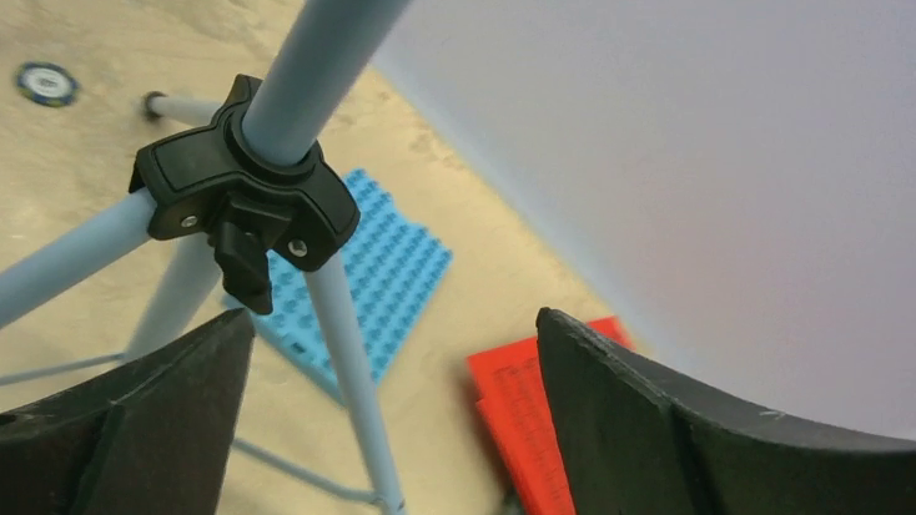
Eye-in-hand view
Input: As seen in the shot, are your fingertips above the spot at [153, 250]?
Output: no
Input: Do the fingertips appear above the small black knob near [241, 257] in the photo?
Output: no
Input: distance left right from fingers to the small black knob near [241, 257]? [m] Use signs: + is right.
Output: -0.036
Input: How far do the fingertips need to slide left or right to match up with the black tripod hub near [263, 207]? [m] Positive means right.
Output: -0.032
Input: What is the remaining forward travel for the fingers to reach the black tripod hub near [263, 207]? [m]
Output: 0.021
